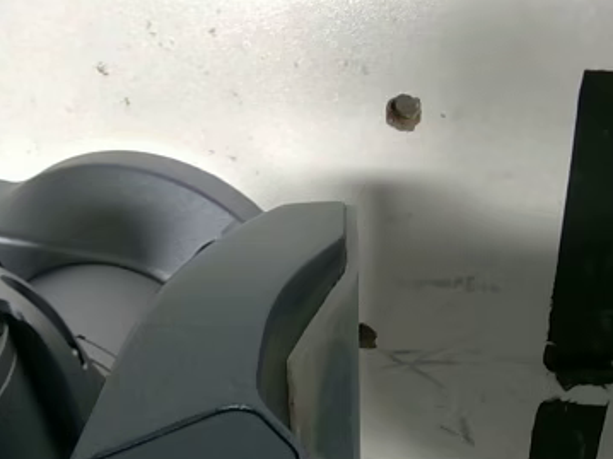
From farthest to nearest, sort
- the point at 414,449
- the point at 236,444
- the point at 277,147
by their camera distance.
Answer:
the point at 414,449 > the point at 277,147 > the point at 236,444

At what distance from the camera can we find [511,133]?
156 millimetres

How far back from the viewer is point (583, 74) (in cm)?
14.8

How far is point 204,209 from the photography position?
174 millimetres

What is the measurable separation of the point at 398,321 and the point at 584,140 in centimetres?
6.8

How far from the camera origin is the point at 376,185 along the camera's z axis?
0.558 ft

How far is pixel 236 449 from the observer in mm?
70

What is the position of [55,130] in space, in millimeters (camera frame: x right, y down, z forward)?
(-67, -26, 185)

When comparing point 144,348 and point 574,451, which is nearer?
point 144,348

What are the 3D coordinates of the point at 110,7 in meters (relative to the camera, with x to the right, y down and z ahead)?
(-0.047, -0.053, 0.167)

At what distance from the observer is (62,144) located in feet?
0.611

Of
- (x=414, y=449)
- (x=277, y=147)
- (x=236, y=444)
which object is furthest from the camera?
(x=414, y=449)

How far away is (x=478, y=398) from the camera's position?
0.626 feet

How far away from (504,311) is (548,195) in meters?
0.035

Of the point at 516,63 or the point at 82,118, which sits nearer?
the point at 516,63

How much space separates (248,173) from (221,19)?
0.038 metres

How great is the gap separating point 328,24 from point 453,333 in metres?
0.088

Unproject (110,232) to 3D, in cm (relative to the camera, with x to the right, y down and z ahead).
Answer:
(-5.1, 0.1, 17.8)

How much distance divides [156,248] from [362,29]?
76mm

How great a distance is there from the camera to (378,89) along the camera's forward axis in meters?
0.159

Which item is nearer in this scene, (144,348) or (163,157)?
(144,348)

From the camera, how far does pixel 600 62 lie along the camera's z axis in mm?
146
